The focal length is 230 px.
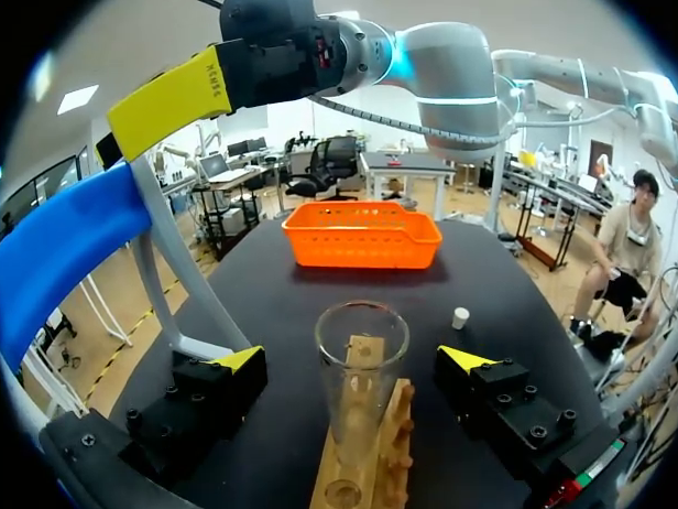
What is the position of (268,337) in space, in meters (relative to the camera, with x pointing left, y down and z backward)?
(0.101, 0.117, -0.306)

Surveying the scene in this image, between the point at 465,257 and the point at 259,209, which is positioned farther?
the point at 259,209

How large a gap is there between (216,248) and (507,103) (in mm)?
2402

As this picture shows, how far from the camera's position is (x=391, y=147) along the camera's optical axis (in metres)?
3.38

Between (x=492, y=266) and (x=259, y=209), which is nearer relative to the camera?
(x=492, y=266)

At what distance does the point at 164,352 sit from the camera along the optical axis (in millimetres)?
269

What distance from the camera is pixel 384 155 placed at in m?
2.18

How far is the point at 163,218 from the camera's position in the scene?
6.38 inches

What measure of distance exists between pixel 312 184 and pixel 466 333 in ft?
6.46

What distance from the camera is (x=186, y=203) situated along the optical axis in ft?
13.31

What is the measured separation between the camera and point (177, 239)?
6.90 inches

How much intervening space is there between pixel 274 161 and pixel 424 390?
2.46 metres

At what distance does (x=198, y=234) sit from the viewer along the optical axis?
2484mm

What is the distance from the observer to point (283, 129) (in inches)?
187.49

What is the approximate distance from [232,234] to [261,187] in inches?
88.33

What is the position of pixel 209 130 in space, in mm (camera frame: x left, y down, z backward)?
(3355, -3217, -4740)

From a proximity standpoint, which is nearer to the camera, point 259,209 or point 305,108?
point 259,209
